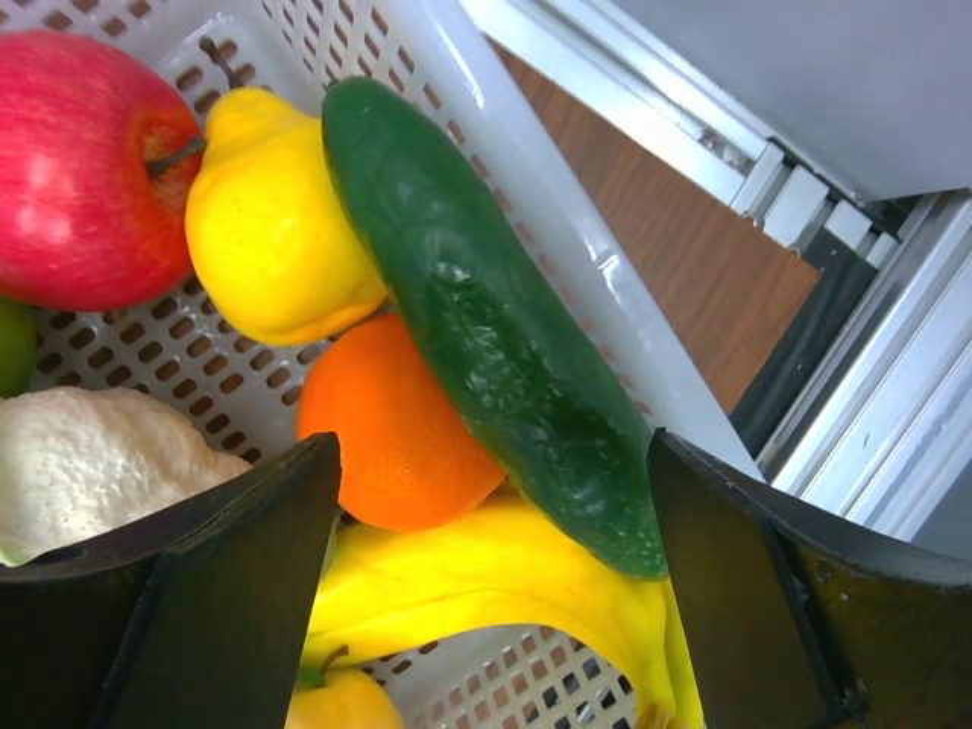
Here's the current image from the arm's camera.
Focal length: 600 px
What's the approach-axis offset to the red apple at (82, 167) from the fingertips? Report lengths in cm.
5.6 cm.
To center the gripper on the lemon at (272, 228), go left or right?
Left.
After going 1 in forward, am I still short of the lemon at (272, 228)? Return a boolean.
True
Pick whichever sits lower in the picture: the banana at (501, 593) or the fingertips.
The banana at (501, 593).
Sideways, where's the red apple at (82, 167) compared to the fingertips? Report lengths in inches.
4.1 in left.
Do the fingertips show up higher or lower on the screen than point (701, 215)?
Lower.
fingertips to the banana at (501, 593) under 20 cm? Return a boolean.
True
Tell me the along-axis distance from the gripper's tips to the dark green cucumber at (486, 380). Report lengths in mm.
11 mm.
